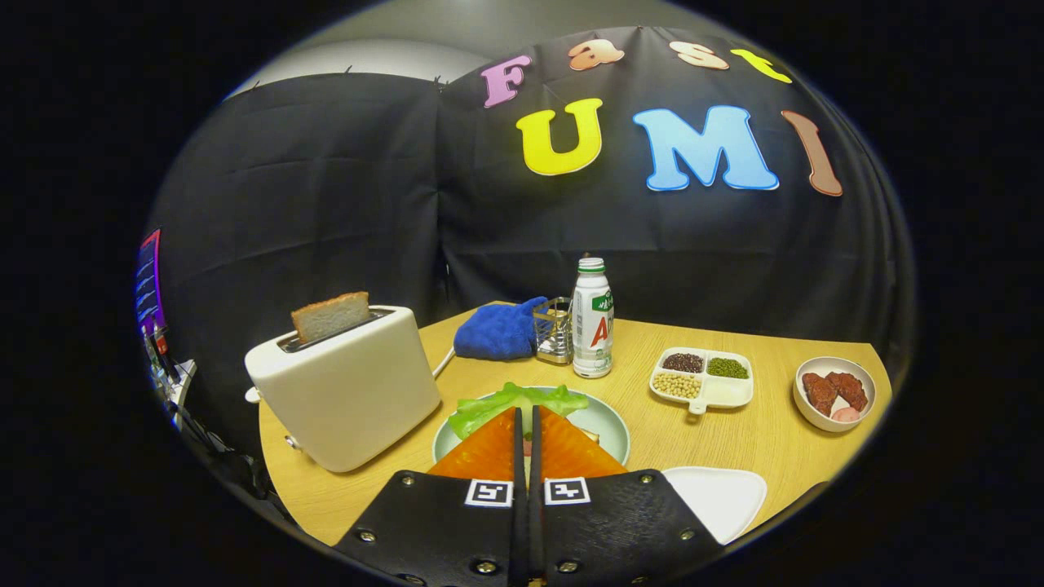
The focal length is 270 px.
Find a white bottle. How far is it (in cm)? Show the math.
Pixel: (594, 319)
Endpoints: (571, 316), (613, 316)
Span in the image = 613 - 571 = 42 px
Actual span ≈ 6.3 cm
Depth = focal length × actual span / span in the image = 270 × 6.3 / 42 = 40.5 cm
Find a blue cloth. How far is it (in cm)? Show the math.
Pixel: (498, 330)
Endpoints: (454, 339), (534, 327)
Span in the image = √((534 - 454)² + (339 - 327)²) = 81 px
Actual span ≈ 16.0 cm
Depth = focal length × actual span / span in the image = 270 × 16.0 / 81 = 53.3 cm
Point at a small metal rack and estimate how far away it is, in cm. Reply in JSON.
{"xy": [555, 330], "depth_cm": 47.6}
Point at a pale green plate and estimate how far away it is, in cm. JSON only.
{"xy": [612, 431], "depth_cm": 24.9}
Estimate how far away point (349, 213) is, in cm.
74.5
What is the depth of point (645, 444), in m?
0.234
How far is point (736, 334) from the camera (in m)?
0.442
